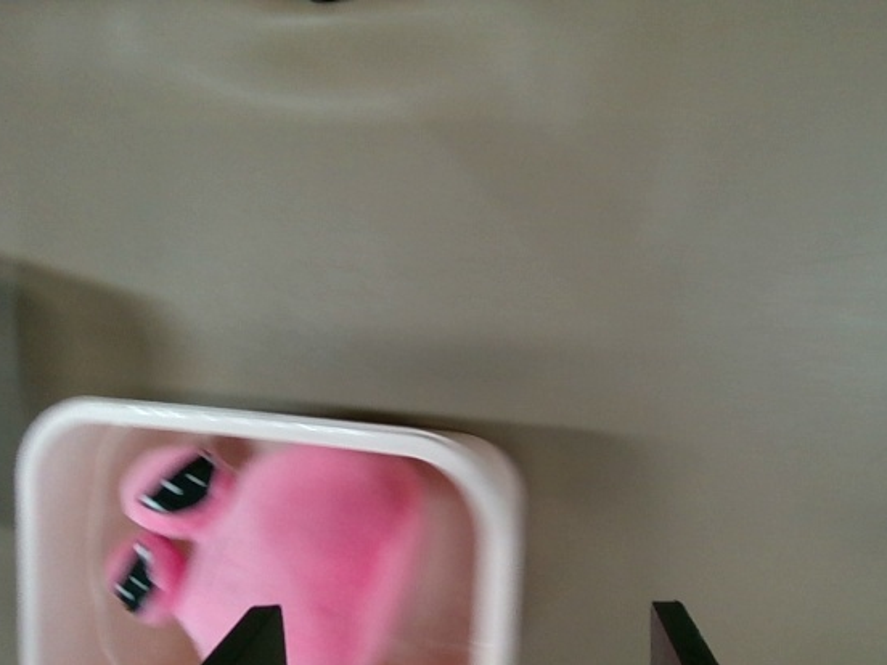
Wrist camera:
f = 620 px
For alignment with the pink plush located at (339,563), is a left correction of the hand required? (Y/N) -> Y.
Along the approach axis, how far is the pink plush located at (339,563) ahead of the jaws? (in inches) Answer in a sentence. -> The gripper's remaining advance to be level with the pink plush located at (339,563) is 8.5 in.
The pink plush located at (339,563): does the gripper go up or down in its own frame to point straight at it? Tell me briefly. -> Move down.
